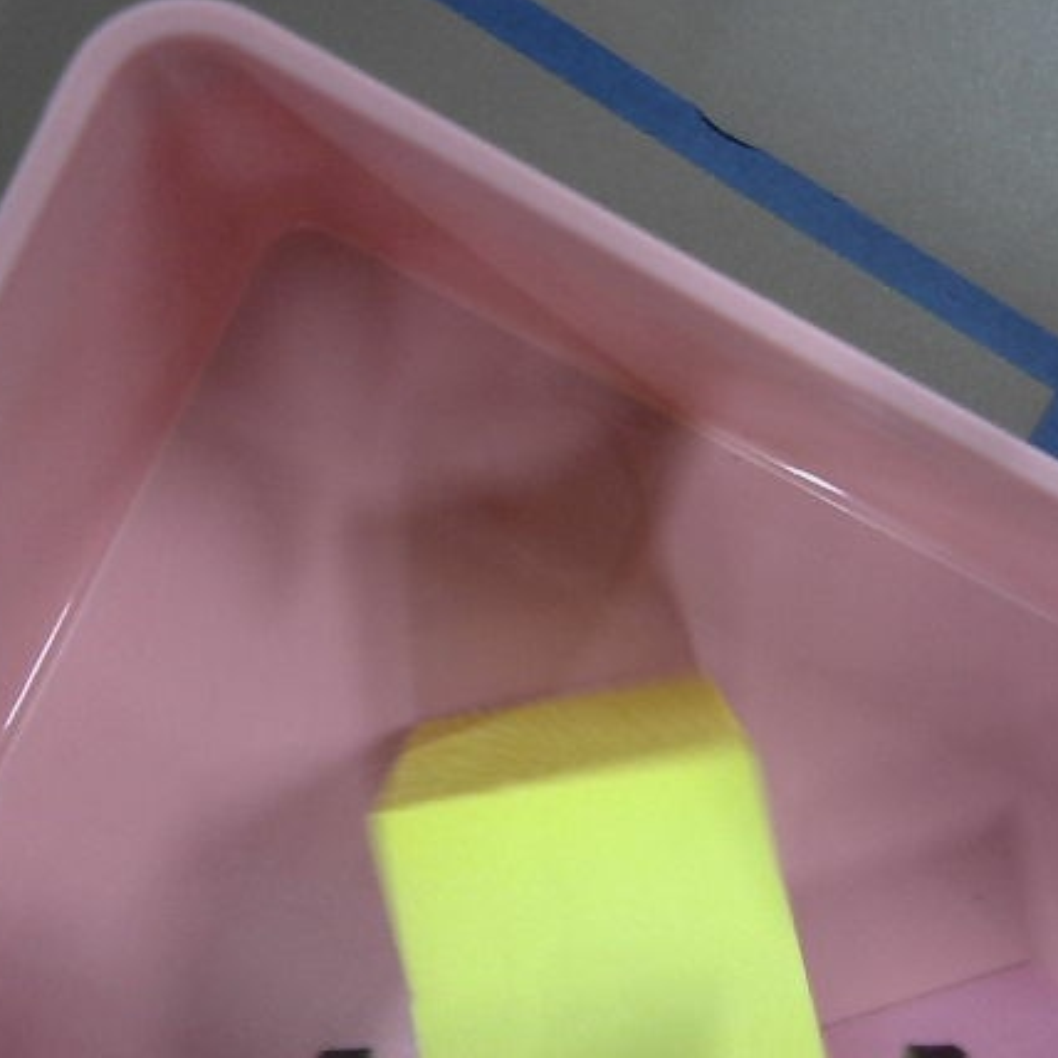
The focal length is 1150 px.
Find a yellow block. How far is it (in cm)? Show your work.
Pixel: (587, 891)
Opposite edges: (396, 929), (773, 863)
Apparent size = sqrt((773 - 396)^2 + (929 - 863)^2) = 383 px
Physical size ≈ 6.0 cm
Depth = focal length * physical size / apparent size = 1150 * 6.0 / 383 = 18.0 cm
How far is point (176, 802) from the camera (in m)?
0.233
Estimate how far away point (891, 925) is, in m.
0.253
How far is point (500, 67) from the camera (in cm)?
22.7
